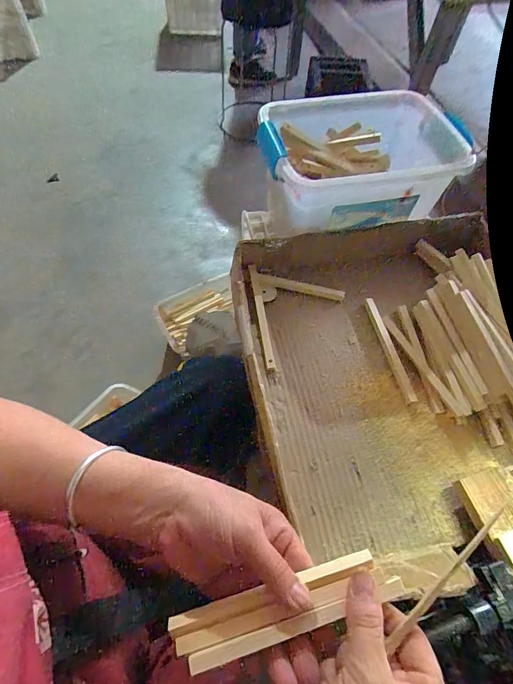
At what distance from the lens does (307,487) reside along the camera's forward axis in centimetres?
41.4

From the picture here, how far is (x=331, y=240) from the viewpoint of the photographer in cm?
55.0

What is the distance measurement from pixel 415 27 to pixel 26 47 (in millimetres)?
1851

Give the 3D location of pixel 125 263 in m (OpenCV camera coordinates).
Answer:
(-0.474, -0.284, 1.338)

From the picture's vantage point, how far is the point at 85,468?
0.997ft

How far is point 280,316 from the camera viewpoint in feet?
1.714

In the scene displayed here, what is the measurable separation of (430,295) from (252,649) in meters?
0.454

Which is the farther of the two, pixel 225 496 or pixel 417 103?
pixel 417 103

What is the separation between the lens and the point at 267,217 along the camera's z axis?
0.656 metres

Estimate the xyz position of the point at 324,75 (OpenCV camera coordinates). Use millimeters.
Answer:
(362, -1431, 1978)

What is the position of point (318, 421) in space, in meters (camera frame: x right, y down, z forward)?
(0.076, 0.097, 0.450)

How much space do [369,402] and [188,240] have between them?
1.134m

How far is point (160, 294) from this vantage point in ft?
4.421

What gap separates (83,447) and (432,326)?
0.443 meters

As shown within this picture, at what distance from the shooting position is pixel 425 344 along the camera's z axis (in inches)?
19.66

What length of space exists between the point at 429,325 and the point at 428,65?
110.0 cm

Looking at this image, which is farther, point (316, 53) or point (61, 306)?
point (316, 53)

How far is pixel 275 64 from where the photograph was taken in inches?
78.03

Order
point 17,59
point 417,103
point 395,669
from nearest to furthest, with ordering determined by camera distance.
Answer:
point 395,669 < point 417,103 < point 17,59

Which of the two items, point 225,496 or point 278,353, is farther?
point 278,353

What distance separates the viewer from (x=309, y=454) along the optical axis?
431 millimetres

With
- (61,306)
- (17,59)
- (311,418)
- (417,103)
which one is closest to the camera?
(311,418)

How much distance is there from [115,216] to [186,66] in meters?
1.450
